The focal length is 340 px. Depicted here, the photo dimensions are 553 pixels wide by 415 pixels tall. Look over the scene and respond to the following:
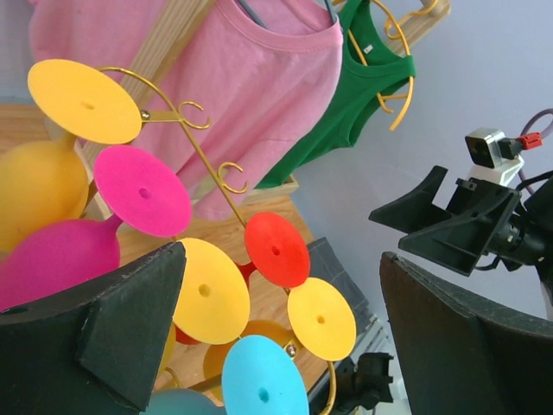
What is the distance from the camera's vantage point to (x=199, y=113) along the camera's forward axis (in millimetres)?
473

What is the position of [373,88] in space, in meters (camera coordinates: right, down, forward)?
(0.181, -0.240, 0.661)

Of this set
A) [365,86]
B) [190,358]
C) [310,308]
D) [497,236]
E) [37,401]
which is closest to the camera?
[37,401]

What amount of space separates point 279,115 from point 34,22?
35.5 cm

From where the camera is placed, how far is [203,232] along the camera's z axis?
2.320 feet

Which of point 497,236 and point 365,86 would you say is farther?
point 365,86

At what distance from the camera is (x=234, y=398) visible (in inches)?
7.60

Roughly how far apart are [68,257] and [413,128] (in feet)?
2.58

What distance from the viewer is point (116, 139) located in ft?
0.78

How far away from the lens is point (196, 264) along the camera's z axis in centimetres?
23.2

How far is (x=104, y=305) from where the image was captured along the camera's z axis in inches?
3.30

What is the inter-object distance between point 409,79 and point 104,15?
0.51m

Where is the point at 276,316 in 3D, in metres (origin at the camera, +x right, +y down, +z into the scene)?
(-0.012, 0.227, 0.722)

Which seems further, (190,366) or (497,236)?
(190,366)

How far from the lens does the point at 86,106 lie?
0.24 m

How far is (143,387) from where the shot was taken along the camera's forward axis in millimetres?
109

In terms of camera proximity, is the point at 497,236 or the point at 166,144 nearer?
the point at 497,236

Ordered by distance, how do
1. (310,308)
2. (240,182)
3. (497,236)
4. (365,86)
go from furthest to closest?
(365,86), (240,182), (497,236), (310,308)

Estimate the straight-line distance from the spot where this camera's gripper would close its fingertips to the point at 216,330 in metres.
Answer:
0.09

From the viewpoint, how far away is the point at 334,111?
0.71 metres

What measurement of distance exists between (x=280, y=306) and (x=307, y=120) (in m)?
0.45

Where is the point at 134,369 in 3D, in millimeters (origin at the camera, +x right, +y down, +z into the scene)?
(-45, 48, 102)

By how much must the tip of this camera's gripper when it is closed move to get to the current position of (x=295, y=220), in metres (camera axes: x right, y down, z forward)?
(0.038, 0.011, 0.811)

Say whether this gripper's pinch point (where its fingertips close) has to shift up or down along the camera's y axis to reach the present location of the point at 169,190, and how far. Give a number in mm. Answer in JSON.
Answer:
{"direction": "up", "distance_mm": 33}

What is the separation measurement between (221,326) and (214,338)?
12mm

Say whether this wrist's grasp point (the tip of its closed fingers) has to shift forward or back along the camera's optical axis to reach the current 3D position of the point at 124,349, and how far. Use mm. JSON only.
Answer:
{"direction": "back", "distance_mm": 54}

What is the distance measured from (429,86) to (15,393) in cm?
88.1
